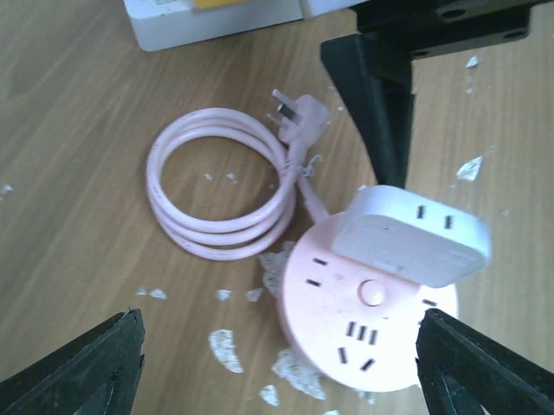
Output the position of the white plug relative to the camera: x, y, z in metres, axes x right, y down, z forward.
(0.059, 0.010, 0.146)
Quick one: the socket relative to the gripper fingertips, in metres, axes x right, y down, z forward?
(0.047, 0.029, 0.086)
